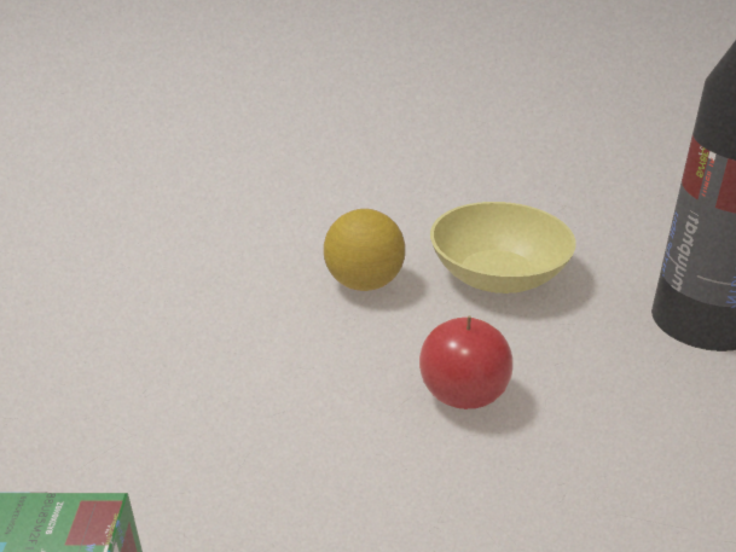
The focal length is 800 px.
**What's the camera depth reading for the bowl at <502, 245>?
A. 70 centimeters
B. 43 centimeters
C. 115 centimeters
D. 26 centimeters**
A. 70 centimeters

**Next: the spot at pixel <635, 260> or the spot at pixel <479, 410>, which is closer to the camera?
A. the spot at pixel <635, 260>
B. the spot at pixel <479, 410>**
B. the spot at pixel <479, 410>

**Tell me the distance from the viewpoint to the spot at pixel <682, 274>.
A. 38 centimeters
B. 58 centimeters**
B. 58 centimeters

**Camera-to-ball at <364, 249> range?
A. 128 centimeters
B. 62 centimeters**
B. 62 centimeters

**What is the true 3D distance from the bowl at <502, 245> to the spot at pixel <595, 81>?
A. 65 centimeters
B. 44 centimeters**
B. 44 centimeters

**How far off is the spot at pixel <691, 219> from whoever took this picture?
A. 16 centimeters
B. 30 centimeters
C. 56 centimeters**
C. 56 centimeters

